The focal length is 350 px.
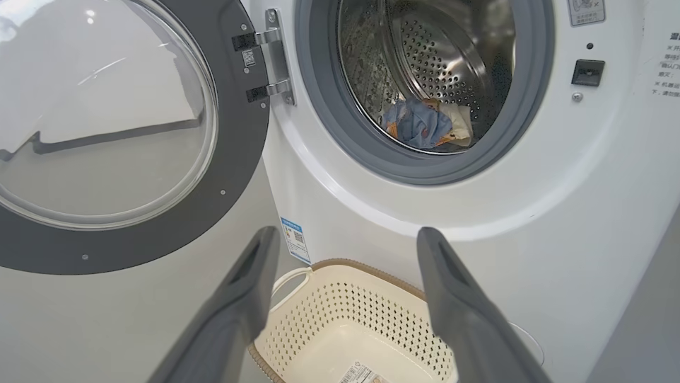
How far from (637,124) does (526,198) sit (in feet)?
0.411

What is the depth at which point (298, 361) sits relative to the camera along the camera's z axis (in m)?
0.570

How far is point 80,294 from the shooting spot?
783 mm

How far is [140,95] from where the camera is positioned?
39.3 cm

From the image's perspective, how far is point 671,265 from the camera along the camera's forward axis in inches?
25.72

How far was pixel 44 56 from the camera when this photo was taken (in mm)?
328

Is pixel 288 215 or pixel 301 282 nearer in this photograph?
pixel 301 282

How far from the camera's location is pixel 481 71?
2.134ft

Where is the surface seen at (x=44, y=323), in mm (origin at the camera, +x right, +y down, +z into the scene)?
(-638, 284, 723)

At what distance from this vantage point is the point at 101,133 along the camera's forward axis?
384 millimetres

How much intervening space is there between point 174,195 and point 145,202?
0.122 feet

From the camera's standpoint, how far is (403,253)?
0.518 metres

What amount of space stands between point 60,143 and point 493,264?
1.681 feet

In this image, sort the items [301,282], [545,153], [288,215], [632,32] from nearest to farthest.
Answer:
1. [632,32]
2. [545,153]
3. [301,282]
4. [288,215]

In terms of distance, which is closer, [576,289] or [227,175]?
[576,289]

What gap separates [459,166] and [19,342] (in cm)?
91.2

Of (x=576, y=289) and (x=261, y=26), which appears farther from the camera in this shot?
(x=261, y=26)

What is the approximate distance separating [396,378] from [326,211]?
0.278 m

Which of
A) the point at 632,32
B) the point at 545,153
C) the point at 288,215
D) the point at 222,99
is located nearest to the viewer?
the point at 632,32

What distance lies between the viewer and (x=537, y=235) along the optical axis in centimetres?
36.5

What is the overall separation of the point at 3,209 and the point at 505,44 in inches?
29.68

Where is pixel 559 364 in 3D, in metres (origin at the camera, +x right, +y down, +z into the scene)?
(0.273, 0.215, 0.434)

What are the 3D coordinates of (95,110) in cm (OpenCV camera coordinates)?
(-27.2, -9.0, 37.2)
